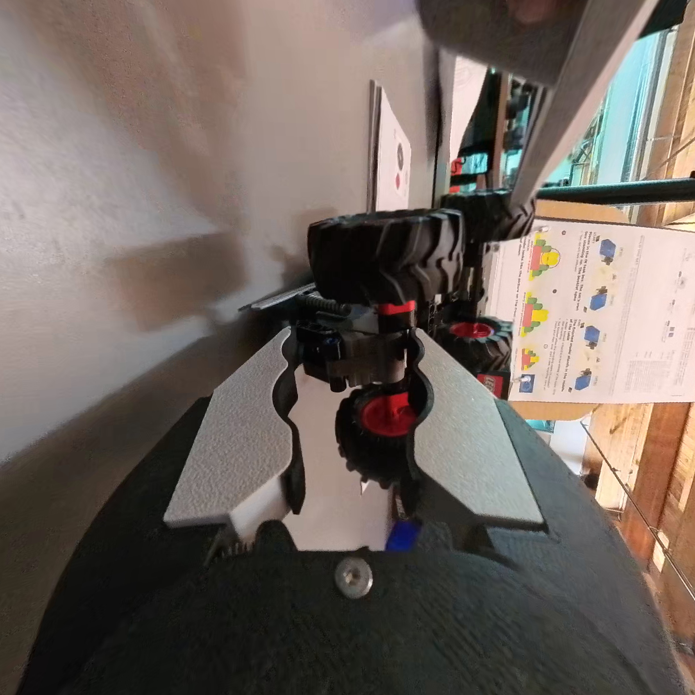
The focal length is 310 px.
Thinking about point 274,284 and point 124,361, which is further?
point 274,284

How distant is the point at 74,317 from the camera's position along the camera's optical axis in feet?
0.308

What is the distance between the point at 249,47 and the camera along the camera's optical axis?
5.70 inches

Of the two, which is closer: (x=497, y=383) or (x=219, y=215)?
(x=219, y=215)

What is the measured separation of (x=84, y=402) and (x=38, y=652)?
2.75 inches

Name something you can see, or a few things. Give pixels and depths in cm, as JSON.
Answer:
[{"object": "poster", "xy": [607, 315], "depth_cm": 49.9}, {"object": "small red-hub wheel", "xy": [380, 413], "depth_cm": 13.6}]

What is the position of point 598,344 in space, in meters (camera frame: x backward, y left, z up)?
(-0.505, -0.410, 0.004)

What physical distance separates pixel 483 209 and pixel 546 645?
18.5cm

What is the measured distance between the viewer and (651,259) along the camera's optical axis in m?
0.492

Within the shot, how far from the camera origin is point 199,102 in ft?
0.410

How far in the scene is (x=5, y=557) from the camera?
83 millimetres

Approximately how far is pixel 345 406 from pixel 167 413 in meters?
0.072

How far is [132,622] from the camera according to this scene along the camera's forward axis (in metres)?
0.044

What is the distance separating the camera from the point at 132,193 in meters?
0.106

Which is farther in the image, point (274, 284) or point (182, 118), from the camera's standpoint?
point (274, 284)

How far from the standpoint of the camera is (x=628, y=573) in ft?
0.169

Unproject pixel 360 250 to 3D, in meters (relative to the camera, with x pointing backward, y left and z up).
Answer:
(-0.102, -0.004, 0.031)

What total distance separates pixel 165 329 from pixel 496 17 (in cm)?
14.2
